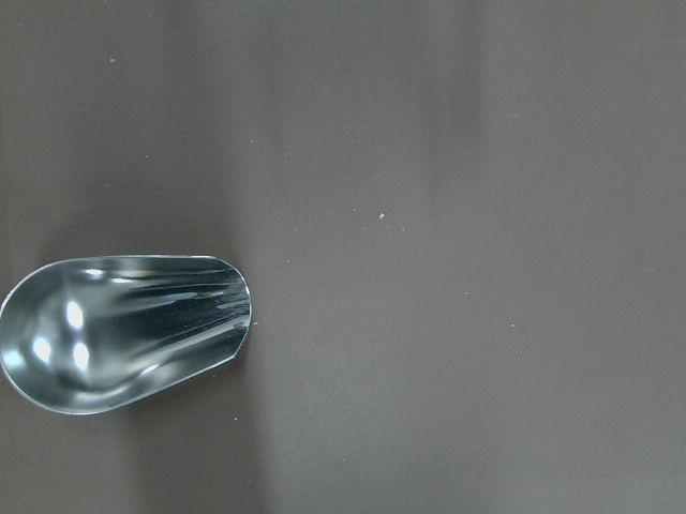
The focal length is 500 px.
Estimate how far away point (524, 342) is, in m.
0.348
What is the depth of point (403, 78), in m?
0.323
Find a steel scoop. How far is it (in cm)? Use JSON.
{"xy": [101, 332], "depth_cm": 32.5}
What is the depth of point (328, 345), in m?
0.346
